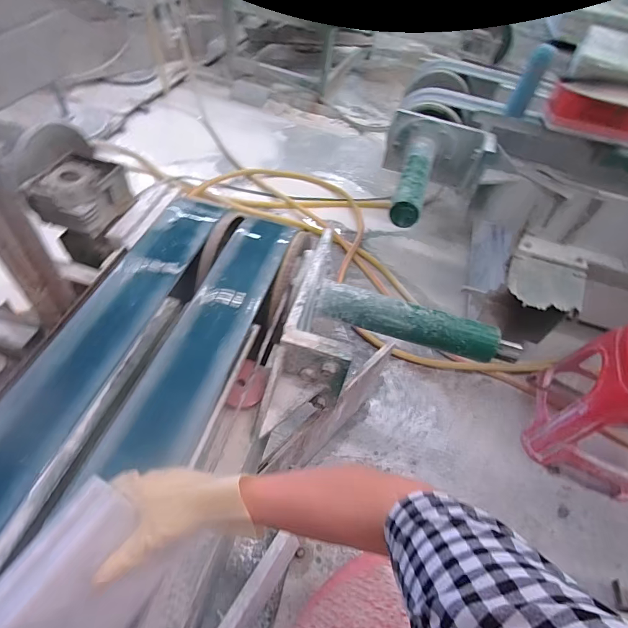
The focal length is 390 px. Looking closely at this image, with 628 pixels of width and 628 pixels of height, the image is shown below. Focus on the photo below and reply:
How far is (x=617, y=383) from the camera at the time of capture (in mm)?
1124

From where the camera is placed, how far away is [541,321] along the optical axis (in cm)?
149.0

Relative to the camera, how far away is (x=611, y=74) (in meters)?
1.218

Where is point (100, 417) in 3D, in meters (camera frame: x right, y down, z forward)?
(-0.302, 0.146, 0.547)

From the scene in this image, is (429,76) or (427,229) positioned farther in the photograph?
(427,229)

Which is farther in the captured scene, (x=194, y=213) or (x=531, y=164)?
(x=531, y=164)

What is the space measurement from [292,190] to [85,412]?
1822 mm

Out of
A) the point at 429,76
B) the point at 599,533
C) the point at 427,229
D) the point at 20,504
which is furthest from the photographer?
the point at 427,229

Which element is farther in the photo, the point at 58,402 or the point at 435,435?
the point at 435,435

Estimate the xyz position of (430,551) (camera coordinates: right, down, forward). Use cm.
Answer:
(7.5, 15.2, 24.7)

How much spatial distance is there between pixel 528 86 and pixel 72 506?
4.964 feet

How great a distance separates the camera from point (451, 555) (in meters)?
0.235

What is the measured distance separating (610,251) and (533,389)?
580mm

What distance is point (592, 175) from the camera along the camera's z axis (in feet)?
4.018

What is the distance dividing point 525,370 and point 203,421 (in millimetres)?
1409

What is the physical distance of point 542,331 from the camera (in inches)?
59.75

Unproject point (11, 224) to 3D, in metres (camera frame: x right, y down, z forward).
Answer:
(-0.464, -0.136, 0.591)

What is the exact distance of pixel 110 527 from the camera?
0.361 m

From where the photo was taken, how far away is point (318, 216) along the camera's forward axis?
2.080 metres

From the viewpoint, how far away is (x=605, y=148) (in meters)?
1.154

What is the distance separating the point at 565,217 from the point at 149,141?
7.731 ft

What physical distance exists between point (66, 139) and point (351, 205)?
148.8 centimetres

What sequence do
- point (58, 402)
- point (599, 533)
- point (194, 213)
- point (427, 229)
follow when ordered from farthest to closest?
point (427, 229) → point (599, 533) → point (194, 213) → point (58, 402)
